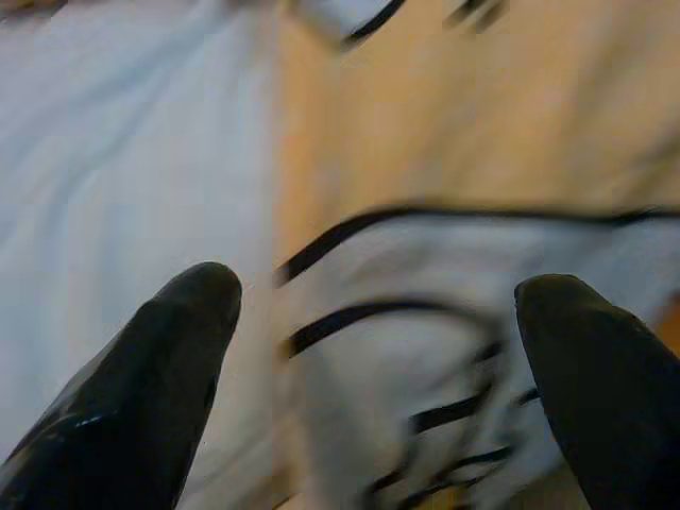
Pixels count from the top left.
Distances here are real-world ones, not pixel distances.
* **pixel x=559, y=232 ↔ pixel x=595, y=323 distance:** 0.091 metres
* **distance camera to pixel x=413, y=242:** 0.148 metres
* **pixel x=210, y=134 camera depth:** 0.193 metres
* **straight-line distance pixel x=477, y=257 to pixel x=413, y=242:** 0.024 metres
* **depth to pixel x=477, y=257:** 0.152 metres
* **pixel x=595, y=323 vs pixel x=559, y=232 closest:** pixel x=595, y=323
